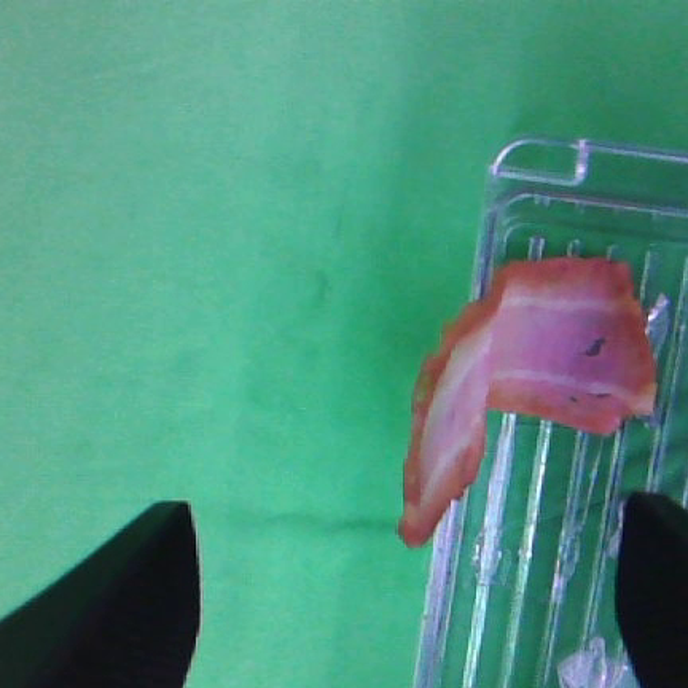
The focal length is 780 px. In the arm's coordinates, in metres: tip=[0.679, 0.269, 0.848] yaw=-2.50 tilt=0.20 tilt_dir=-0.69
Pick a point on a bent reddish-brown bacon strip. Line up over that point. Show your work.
Bent reddish-brown bacon strip: at (555, 349)
Going straight down, the gripper lands at: (407, 509)
Error right in the image ≈ 0.040 m
Error up in the image ≈ 0.014 m
Image right, in the arm's axes = (cos(yaw), sin(yaw)) = (cos(-2.50), sin(-2.50)) = (-0.801, -0.598)
Image up, in the arm's axes = (-sin(yaw), cos(yaw)) = (0.598, -0.801)
Move = error right × image right + error up × image up = 0.040 × (-0.801, -0.598) + 0.014 × (0.598, -0.801) = (-0.024, -0.035) m
New position = tip + move = (0.679, 0.269) + (-0.024, -0.035) = (0.655, 0.234) m
Distance to move = √((-0.024)² + (-0.035)²) = 0.042 m
Lined up already (within 0.02 m)? 0.042 ≥ 0.02, so no
